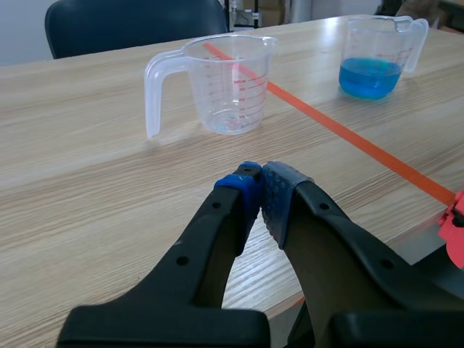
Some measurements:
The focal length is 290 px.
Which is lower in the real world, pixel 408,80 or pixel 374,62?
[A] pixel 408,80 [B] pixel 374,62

[A]

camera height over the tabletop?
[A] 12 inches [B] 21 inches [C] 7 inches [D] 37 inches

[C]

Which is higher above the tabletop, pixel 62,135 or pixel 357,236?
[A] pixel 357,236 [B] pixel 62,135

[A]

